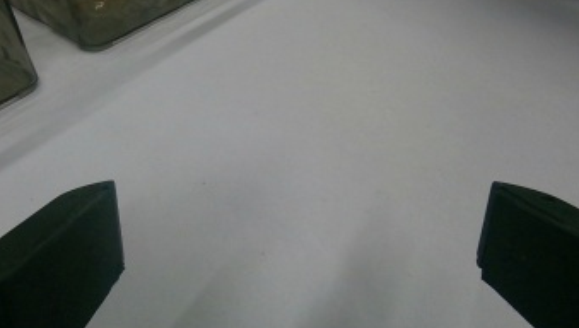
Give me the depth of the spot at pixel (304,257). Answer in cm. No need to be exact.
14 cm
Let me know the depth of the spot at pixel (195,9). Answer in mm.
243 mm
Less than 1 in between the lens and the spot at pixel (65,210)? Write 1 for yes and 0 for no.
0
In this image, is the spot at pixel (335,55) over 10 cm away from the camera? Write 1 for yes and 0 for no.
1
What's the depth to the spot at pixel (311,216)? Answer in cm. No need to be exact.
15 cm
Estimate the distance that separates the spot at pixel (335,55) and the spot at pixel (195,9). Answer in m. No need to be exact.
0.10 m
